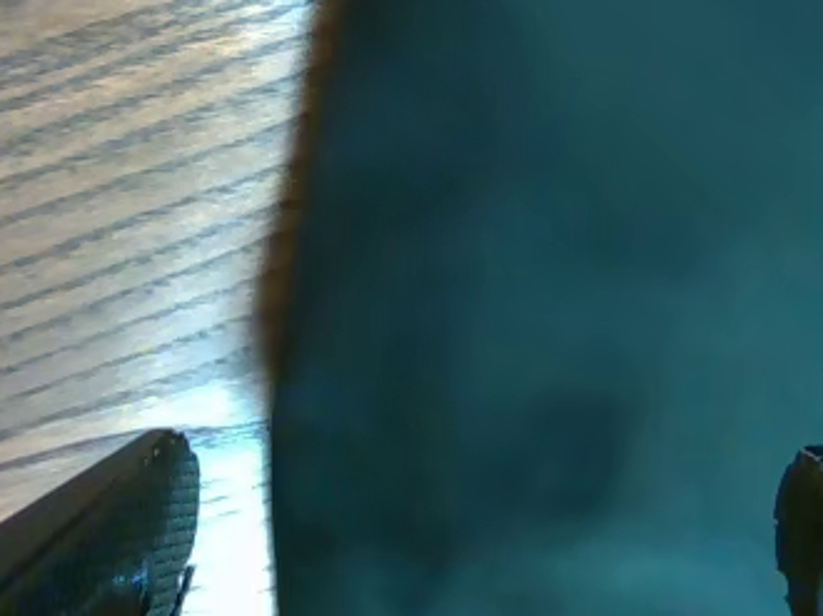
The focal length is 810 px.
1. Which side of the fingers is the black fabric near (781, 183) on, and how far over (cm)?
right 6.8cm
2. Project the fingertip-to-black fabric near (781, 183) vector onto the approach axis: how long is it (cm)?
roughly 10.2cm
